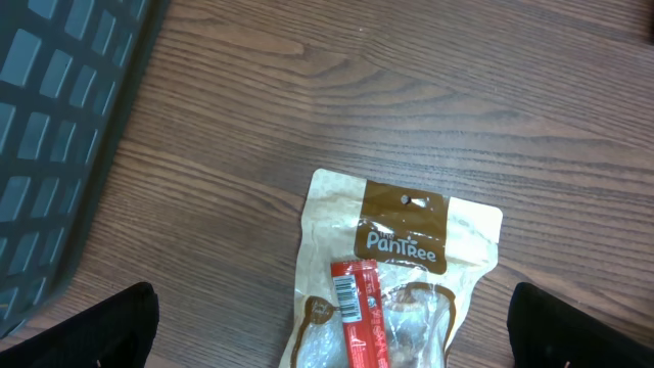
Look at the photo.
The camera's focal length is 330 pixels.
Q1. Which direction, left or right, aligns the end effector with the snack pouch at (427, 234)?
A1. Right.

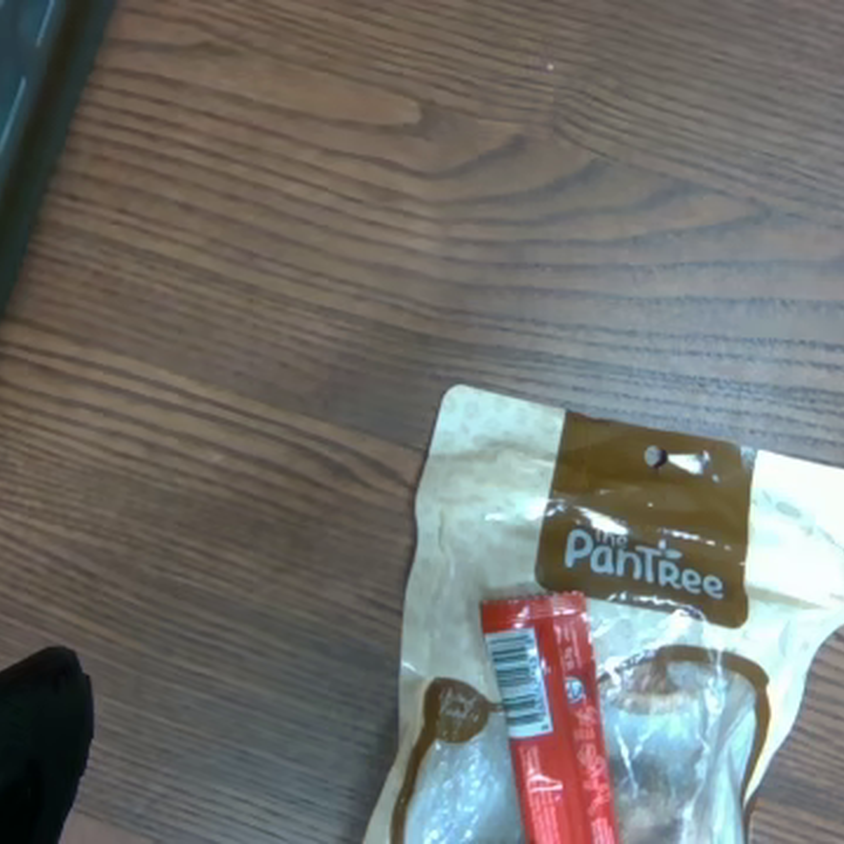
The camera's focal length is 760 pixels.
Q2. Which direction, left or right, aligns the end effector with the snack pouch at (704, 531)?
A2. Right.

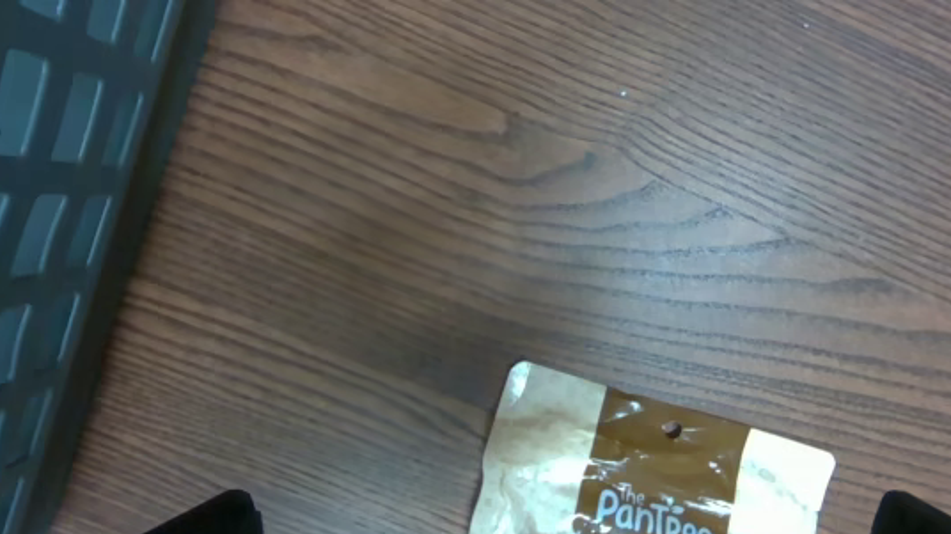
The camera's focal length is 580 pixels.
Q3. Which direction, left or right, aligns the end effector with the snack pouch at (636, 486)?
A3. Right.

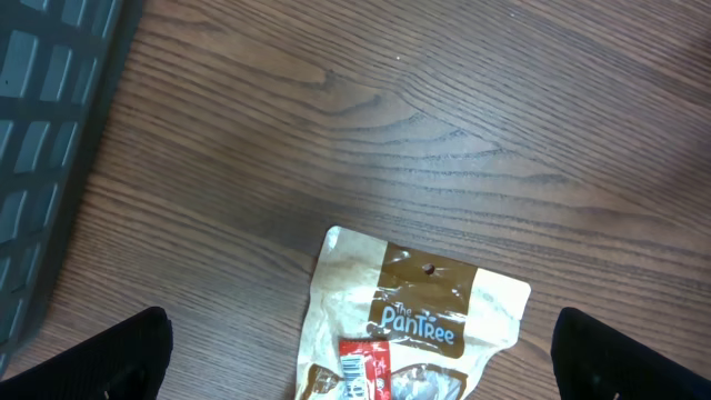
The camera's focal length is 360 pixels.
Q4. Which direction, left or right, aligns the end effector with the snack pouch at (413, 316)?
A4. Right.

